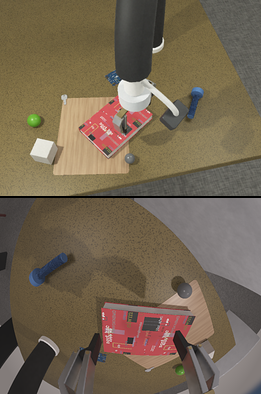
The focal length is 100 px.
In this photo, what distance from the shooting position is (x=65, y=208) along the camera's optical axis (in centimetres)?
12.5

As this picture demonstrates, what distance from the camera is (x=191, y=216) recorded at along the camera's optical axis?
1.262 feet

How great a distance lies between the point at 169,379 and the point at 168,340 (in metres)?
0.357

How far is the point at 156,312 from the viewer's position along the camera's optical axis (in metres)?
0.186

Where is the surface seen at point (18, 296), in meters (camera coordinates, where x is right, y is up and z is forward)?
(-0.378, -0.001, 0.204)

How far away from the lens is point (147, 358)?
0.274m

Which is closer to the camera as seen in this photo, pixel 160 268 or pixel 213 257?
pixel 160 268

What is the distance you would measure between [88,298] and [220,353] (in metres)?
0.574

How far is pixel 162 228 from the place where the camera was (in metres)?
0.146

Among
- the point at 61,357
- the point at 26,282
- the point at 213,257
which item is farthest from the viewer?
the point at 213,257

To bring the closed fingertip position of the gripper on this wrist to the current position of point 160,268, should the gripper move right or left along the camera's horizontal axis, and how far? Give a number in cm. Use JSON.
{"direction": "right", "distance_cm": 4.2}

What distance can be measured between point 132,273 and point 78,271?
4.09 inches

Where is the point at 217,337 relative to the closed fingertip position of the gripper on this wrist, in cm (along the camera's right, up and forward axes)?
(29.1, -8.5, 11.8)

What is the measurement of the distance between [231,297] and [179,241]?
1.590 meters

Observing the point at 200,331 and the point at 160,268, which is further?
the point at 200,331

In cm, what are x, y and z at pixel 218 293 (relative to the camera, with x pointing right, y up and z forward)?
(109.6, 3.3, 97.1)

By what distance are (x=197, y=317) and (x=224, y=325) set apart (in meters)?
0.147

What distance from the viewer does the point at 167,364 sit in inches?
11.63

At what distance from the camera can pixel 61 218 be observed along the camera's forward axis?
0.439 feet

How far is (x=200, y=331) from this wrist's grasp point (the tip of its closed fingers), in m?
0.213

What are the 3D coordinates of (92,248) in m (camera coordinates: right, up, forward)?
(-0.068, 0.083, 0.162)

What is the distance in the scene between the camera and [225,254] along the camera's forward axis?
0.395 metres

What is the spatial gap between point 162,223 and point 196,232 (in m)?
0.574

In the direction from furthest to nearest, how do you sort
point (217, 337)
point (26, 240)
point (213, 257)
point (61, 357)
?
1. point (213, 257)
2. point (61, 357)
3. point (217, 337)
4. point (26, 240)

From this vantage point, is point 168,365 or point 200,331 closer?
point 200,331

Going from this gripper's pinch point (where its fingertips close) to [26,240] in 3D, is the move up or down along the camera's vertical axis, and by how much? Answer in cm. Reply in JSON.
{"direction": "up", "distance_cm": 19.9}

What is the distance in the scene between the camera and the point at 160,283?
185 mm
